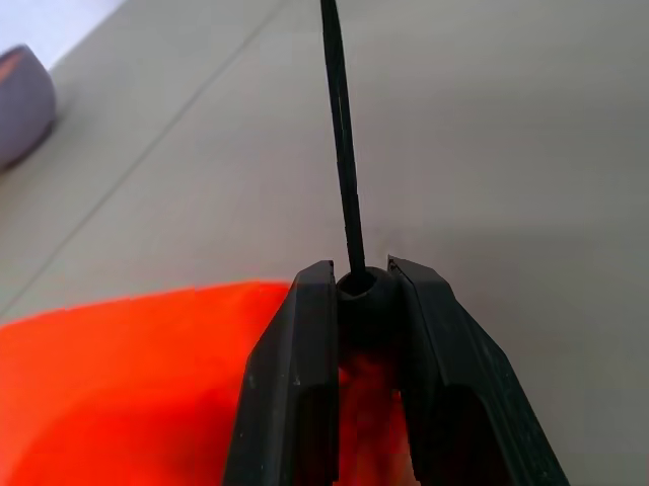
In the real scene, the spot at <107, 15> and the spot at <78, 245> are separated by 50 centimetres, point to point.
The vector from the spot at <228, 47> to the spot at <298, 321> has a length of 28 centimetres.
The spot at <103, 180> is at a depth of 26 centimetres.
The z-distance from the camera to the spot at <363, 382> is 9 centimetres.
